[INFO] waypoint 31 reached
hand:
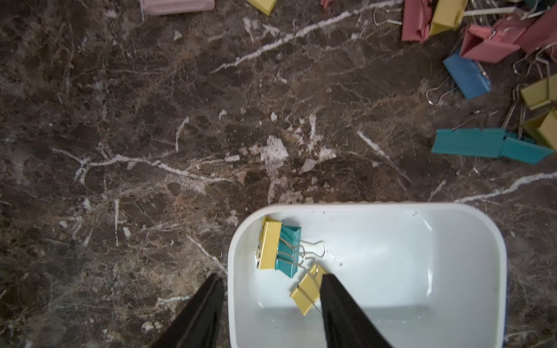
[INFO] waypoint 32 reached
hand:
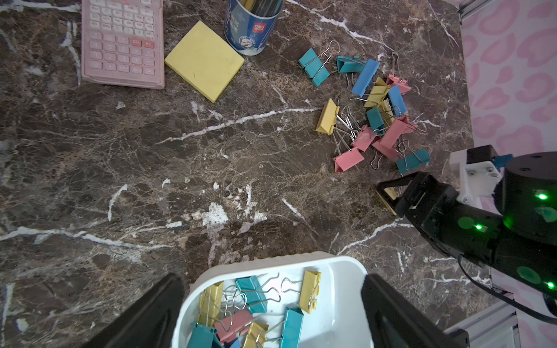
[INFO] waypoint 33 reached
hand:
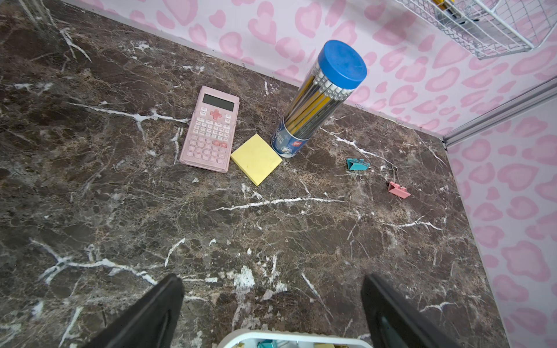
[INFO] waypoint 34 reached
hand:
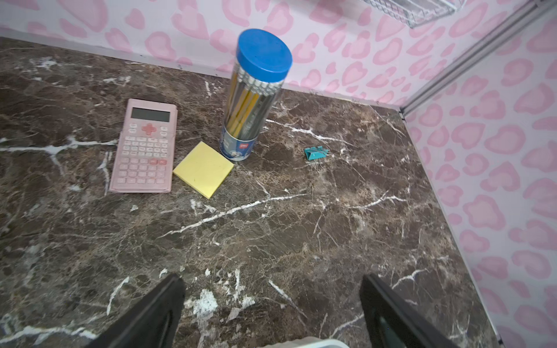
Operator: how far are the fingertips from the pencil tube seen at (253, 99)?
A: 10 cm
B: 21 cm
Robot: B
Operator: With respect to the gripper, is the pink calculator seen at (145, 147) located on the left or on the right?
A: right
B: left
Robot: B
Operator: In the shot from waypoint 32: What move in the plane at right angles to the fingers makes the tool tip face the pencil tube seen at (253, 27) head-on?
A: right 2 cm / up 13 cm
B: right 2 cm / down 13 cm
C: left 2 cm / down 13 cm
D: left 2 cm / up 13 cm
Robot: D
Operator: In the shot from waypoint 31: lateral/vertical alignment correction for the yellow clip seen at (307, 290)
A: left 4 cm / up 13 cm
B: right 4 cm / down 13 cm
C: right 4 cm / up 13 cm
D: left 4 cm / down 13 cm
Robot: B
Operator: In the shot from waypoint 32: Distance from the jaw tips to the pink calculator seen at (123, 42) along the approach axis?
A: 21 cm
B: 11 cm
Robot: A
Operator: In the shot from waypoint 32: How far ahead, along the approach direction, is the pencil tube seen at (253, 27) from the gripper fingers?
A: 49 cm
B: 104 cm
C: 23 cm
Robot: C
